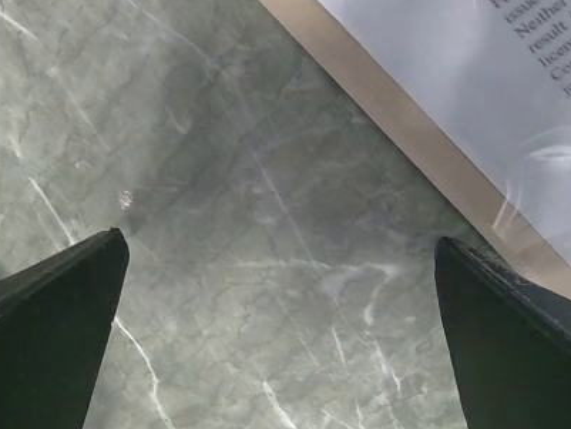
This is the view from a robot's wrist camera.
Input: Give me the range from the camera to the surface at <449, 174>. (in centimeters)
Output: ~13.7 centimeters
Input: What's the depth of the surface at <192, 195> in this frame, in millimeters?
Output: ~152 millimeters
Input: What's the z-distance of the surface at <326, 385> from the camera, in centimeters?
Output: ~19.0 centimeters
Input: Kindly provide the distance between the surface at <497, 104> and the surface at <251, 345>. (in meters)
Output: ~0.107 meters
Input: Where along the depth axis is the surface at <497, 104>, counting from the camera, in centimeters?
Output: ~12.5 centimeters
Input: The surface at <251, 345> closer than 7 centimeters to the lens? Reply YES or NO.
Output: NO
